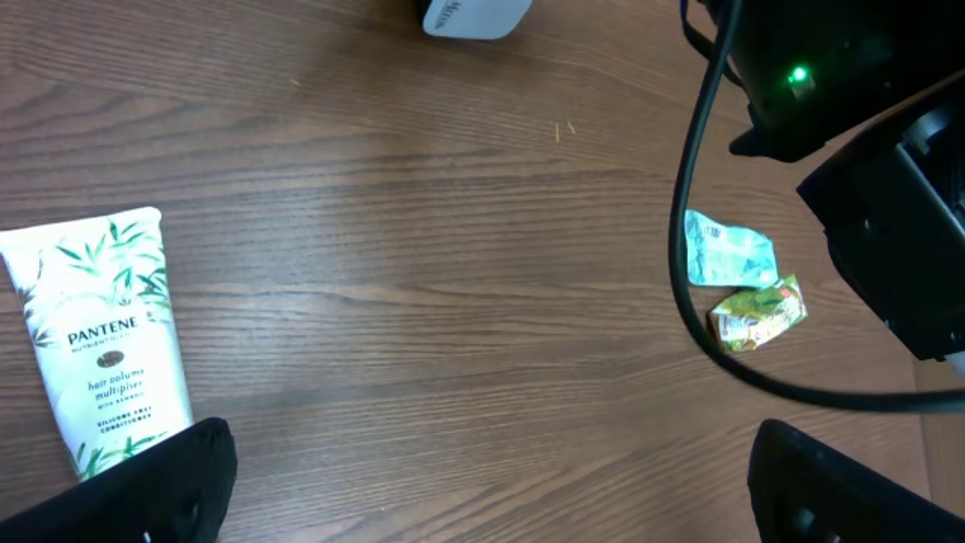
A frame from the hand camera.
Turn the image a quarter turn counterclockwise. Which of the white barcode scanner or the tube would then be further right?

the tube

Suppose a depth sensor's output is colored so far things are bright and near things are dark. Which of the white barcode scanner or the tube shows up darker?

the tube

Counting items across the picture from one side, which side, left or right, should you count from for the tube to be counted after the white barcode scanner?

right

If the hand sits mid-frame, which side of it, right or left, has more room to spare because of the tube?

right

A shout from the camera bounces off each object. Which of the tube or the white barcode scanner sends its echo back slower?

the white barcode scanner

